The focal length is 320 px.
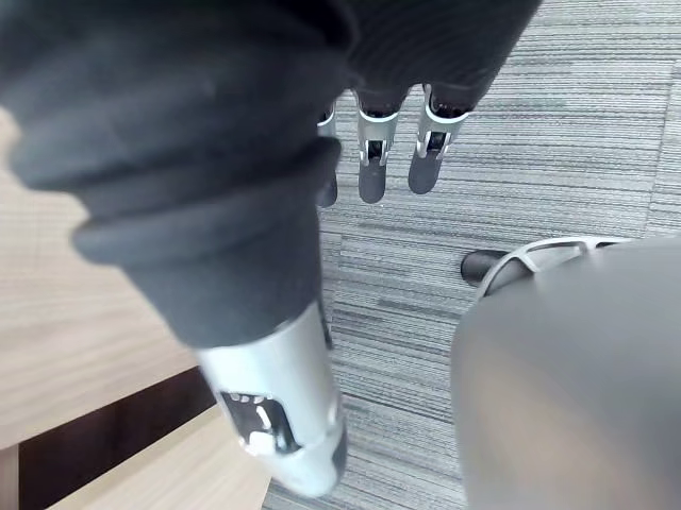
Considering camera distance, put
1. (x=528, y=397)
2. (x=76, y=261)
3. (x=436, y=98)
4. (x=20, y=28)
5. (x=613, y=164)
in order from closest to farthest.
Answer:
(x=20, y=28) < (x=436, y=98) < (x=528, y=397) < (x=76, y=261) < (x=613, y=164)

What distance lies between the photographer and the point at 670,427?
11.3cm

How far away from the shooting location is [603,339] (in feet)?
0.52

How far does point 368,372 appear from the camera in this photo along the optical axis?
0.62 metres

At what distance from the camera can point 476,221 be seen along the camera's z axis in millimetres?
547

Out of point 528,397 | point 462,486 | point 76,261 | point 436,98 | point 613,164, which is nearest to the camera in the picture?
point 436,98

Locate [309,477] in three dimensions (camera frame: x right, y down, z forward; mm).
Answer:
(-4, 40, 61)

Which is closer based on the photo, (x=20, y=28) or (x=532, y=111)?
(x=20, y=28)

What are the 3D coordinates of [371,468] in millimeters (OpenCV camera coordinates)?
(78, 388, 621)

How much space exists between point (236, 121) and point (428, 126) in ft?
0.40

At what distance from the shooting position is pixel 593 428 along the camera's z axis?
0.13 m

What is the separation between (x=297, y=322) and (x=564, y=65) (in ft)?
2.18

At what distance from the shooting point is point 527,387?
17.3cm

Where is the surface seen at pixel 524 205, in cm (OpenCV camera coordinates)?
(31.3, -10.0, 52.4)

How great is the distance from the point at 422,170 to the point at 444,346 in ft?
1.52

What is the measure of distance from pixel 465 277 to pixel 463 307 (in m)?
0.05

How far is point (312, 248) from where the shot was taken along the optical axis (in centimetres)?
4.8

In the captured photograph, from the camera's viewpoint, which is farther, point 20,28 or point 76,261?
point 76,261

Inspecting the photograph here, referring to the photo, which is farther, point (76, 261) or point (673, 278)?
point (76, 261)

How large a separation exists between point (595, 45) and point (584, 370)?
1.903 ft

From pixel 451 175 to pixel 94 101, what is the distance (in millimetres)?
590

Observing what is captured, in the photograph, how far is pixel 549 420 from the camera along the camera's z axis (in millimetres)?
153

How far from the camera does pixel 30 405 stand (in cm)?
26.2
